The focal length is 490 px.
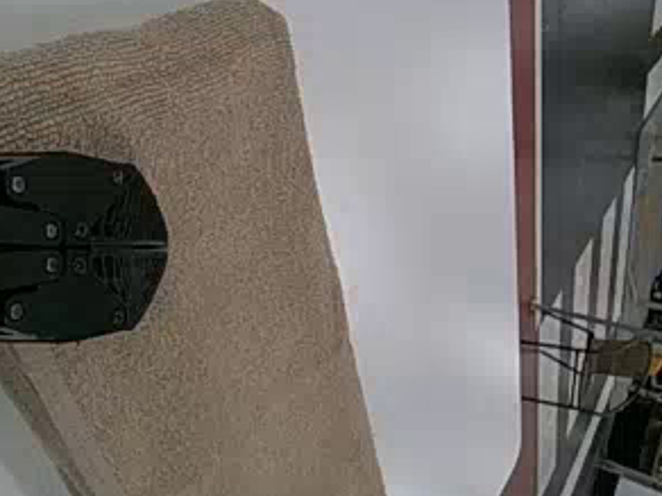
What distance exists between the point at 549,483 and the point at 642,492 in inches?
120.70

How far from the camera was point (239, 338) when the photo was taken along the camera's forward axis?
0.241 meters

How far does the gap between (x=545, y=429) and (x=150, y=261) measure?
185.71 inches

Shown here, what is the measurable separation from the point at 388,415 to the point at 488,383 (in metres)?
0.234

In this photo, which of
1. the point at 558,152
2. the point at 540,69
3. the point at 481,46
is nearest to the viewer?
the point at 481,46

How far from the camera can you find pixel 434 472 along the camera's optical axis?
525 millimetres

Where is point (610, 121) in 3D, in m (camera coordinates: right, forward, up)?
(2.526, 4.394, 1.147)

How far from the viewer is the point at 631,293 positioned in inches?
250.75

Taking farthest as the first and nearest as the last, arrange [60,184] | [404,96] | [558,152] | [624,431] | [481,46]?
[624,431] > [558,152] > [481,46] > [404,96] > [60,184]

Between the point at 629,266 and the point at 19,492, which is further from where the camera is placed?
the point at 629,266

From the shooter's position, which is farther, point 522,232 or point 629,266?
point 629,266

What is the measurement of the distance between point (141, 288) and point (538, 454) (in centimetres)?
471.6

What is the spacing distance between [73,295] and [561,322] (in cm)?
433.1

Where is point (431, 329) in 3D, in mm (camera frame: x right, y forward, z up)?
(96, 466, -77)

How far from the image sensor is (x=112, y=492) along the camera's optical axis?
20.9cm

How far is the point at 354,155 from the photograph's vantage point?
1.090 ft

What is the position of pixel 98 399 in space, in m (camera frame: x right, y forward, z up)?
(-0.092, 0.194, -0.060)

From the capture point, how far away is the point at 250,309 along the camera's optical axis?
0.797ft

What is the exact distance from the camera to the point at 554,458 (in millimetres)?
4582

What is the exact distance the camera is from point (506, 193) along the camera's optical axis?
553 millimetres

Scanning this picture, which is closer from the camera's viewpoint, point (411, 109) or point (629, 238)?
point (411, 109)

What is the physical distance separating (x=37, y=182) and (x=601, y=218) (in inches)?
205.36

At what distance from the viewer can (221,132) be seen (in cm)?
20.9
